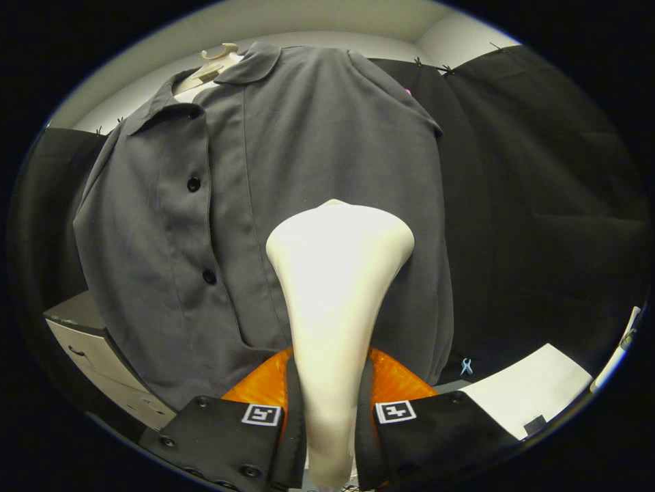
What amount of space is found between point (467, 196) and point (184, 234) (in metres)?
1.022

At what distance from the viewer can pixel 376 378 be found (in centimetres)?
9.0

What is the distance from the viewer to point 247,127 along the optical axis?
18.2 centimetres

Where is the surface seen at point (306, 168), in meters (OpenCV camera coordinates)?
(-0.018, -0.078, 0.186)

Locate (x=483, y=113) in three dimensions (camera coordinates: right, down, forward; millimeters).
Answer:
(733, -735, 671)

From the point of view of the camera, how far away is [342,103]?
7.10 inches

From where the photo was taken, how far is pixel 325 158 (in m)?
0.185

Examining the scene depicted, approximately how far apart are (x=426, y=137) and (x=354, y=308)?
0.177m

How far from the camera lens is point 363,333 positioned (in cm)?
10.8

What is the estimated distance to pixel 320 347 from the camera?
101 millimetres

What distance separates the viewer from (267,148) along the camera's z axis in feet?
0.607

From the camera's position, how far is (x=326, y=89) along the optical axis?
0.179 m

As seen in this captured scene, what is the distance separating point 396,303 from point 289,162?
173 mm

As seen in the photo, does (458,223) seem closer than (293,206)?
No

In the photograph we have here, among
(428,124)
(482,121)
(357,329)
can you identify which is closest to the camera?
(357,329)

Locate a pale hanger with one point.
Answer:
(211,67)

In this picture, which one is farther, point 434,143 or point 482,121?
point 482,121

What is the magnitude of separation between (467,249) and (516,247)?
0.821ft
